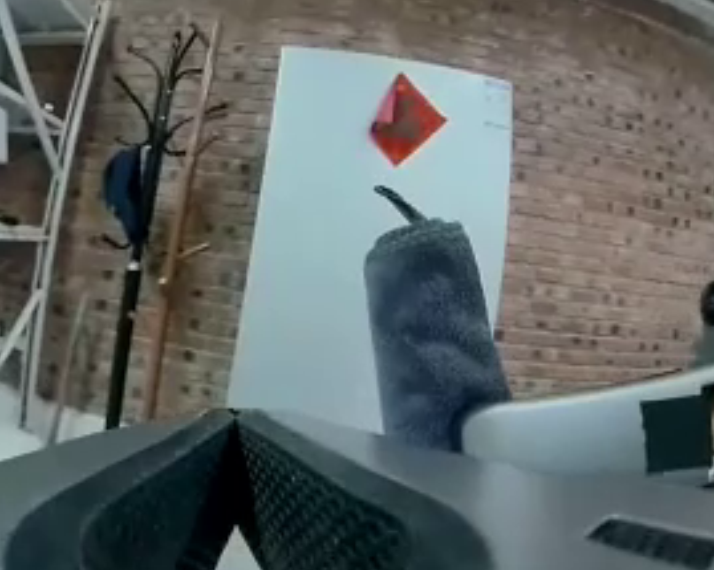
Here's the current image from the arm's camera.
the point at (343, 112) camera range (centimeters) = 77.9
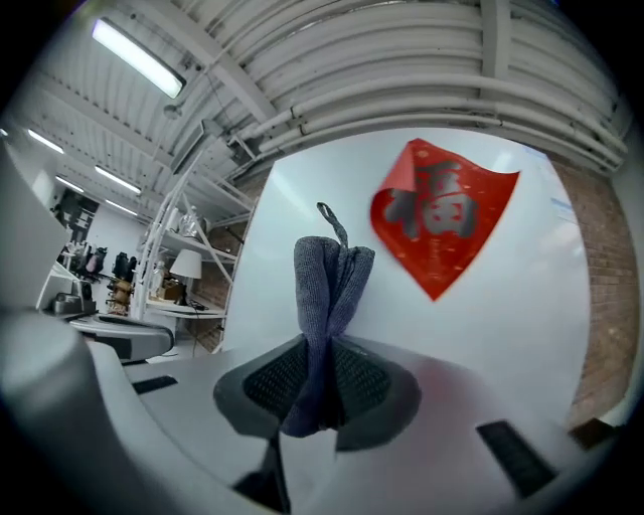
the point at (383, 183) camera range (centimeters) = 11.6
